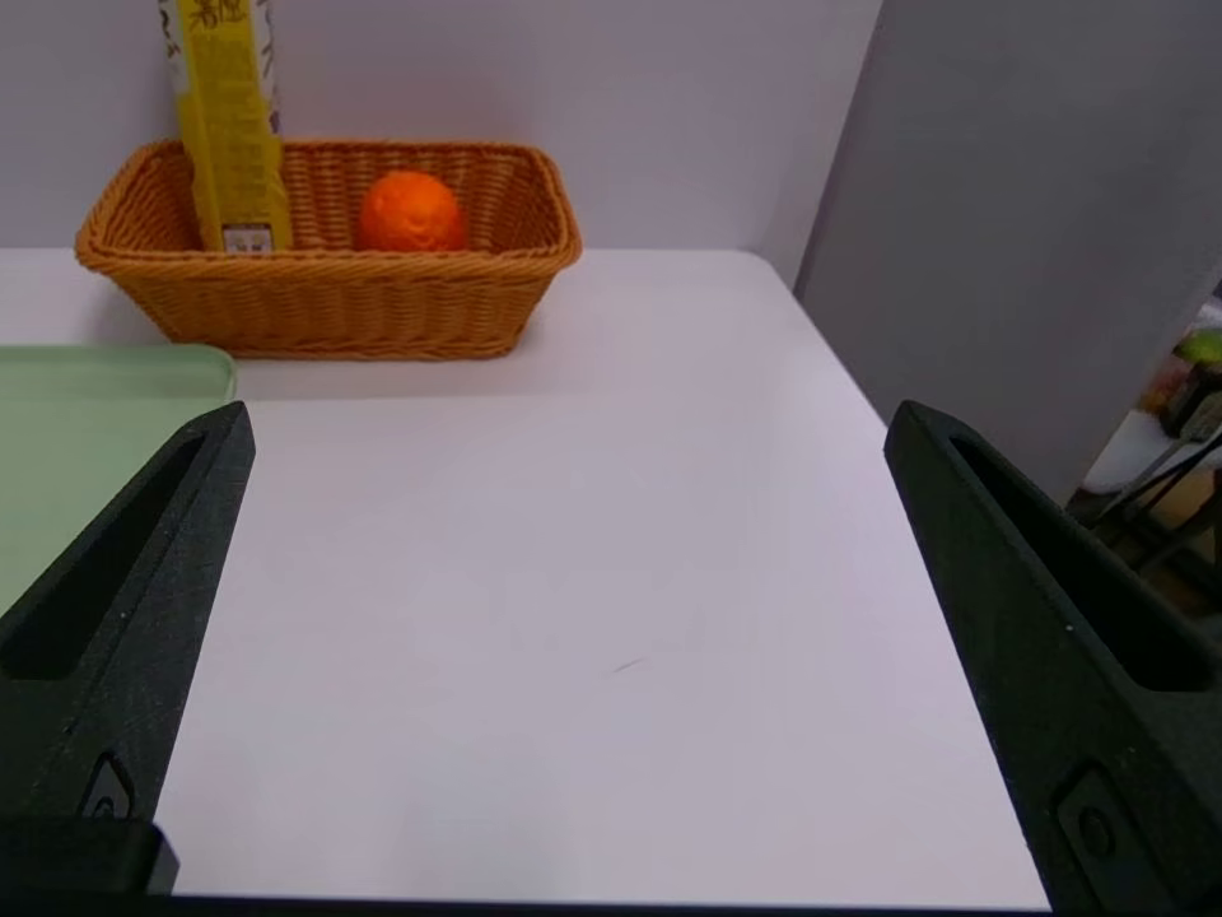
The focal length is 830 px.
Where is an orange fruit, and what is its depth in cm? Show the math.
Position in the image: (413, 220)
Edges: (362, 210), (460, 210)
Span in pixels = 460 - 362 = 98 px
Real span ~ 6.3 cm
Depth = focal length * real span / span in pixels = 830 * 6.3 / 98 = 53.4 cm
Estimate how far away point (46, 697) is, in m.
0.070
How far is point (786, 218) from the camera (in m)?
0.670
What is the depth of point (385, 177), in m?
0.544
